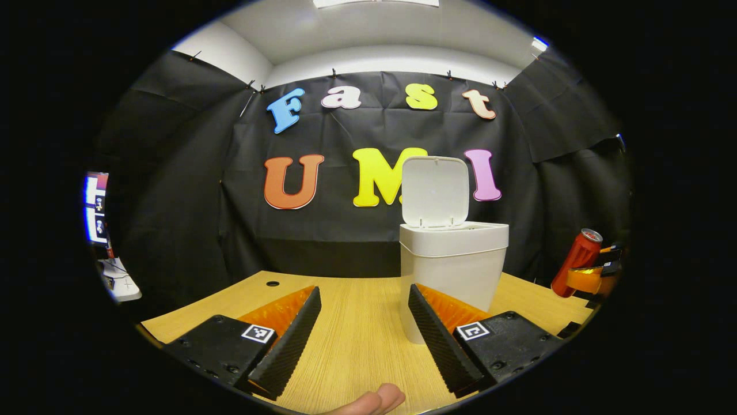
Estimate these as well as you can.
distance camera to the wooden table at pixel [357, 323] (cm) = 35.8
depth of the white desktop bin at pixel [452, 271] (cm) = 23.8
the spot at [370, 350] range from camera (cm) = 25.3
lens-to-spot at [313, 201] distance (cm) = 73.8
the spot at [334, 188] depth estimate (cm) = 75.1
